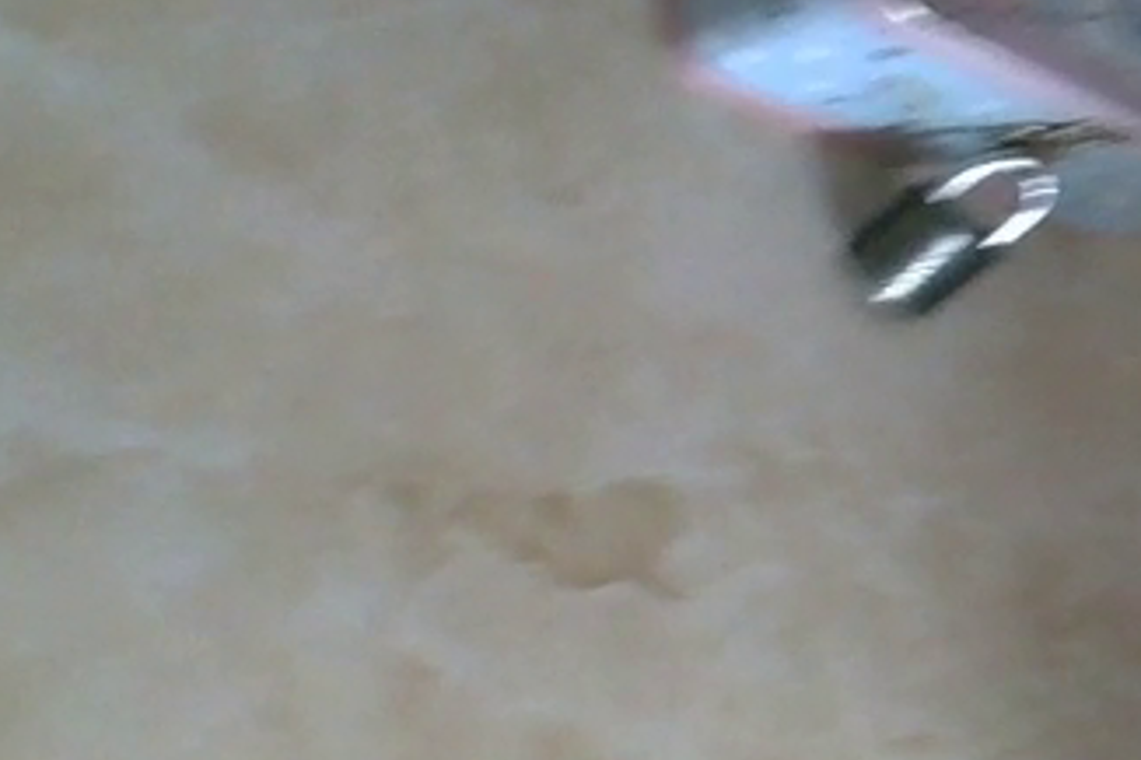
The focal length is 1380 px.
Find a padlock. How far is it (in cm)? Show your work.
Pixel: (971, 208)
Edges: (866, 293), (1035, 157)
Apparent size = √((1035 - 866)² + (293 - 157)²) = 217 px
Physical size ≈ 5.3 cm
Distance = focal length · physical size / apparent size = 1380 · 5.3 / 217 = 33.7 cm
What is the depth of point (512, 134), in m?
0.299
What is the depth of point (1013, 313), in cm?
39.8
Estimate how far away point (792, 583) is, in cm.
34.8
